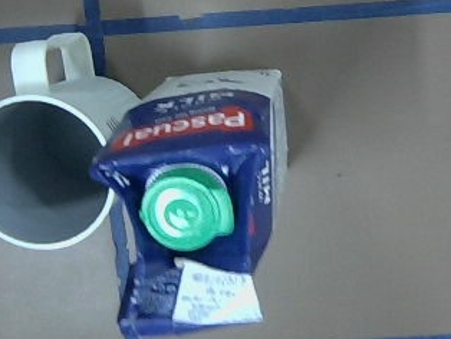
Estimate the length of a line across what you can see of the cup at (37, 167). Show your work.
Actual size: about 12.5 cm
Endpoints: (18, 244), (73, 33)
Size in the image = sqrt((73 - 18)^2 + (244 - 33)^2) = 218 px
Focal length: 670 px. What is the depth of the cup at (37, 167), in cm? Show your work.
Depth = focal length * actual size / size in the image = 670 * 12.5 / 218 = 38.4 cm
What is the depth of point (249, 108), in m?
0.285
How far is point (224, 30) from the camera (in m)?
0.428
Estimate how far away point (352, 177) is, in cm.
45.0
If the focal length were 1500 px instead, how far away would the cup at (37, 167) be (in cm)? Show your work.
Depth = focal length * actual size / size in the image = 1500 * 12.5 / 218 = 86.0 cm
